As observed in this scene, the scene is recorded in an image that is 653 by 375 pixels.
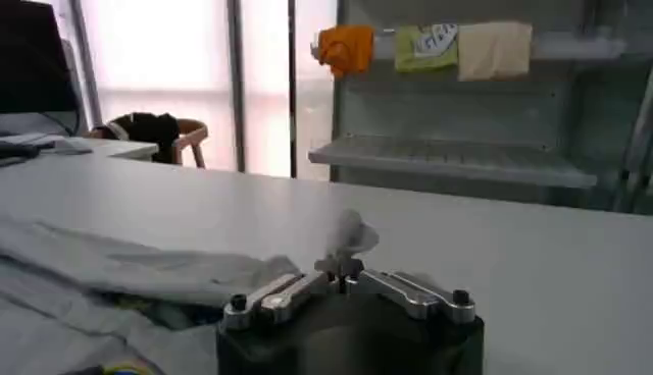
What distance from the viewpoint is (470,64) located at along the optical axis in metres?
0.983

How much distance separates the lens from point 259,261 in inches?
13.37

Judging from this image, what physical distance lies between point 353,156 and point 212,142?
1.291 metres

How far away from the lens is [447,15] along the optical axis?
1327 mm

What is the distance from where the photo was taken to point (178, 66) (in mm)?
2087

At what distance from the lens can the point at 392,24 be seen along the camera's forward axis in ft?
4.590

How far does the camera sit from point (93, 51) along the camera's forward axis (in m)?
2.279

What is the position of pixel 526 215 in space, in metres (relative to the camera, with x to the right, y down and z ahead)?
(0.301, 0.033, 0.514)

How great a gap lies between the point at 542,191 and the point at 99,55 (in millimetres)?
2753

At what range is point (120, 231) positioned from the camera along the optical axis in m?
0.438

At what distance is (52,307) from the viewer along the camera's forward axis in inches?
11.27

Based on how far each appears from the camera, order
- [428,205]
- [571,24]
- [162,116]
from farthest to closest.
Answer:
[162,116]
[571,24]
[428,205]

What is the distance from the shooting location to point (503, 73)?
0.972 m

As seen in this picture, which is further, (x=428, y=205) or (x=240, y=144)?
(x=240, y=144)

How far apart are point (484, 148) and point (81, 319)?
1334mm

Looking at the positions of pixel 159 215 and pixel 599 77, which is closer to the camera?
pixel 159 215

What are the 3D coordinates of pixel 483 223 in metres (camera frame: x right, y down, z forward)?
(0.218, 0.043, 0.482)

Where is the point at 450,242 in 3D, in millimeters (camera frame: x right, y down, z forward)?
(151, 61, 424)

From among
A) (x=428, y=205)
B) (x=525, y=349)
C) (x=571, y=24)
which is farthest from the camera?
(x=571, y=24)

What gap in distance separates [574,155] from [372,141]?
29.19 inches

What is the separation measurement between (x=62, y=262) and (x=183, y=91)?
203.8 cm

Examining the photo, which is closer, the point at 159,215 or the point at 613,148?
the point at 159,215

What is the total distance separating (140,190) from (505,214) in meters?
0.624
